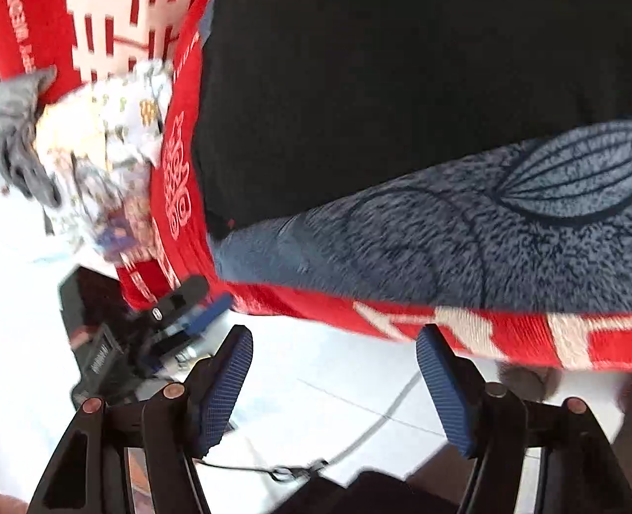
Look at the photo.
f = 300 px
Input: Which one is more in the foreground, the surface at (x=417, y=293) or the surface at (x=217, y=232)?
Output: the surface at (x=417, y=293)
Input: Which one is more in the foreground, the surface at (x=127, y=77) or the surface at (x=138, y=285)?
Output: the surface at (x=127, y=77)
Input: Which one is more in the foreground, the surface at (x=343, y=235) or the surface at (x=115, y=149)?
Output: the surface at (x=343, y=235)
Input: camera to the surface at (x=78, y=330) distance pls
Output: 7.6 inches
